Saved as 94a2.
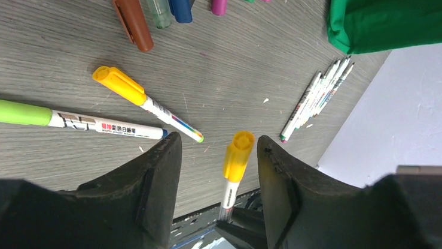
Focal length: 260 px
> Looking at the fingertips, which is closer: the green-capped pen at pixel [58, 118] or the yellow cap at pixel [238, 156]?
Pretty sure it's the yellow cap.
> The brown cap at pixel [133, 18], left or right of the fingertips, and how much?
Something like 0.051 metres to the left.
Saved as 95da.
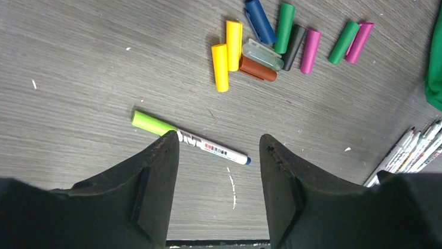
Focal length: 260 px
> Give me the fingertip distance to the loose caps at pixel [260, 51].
The gap is 0.103 metres.
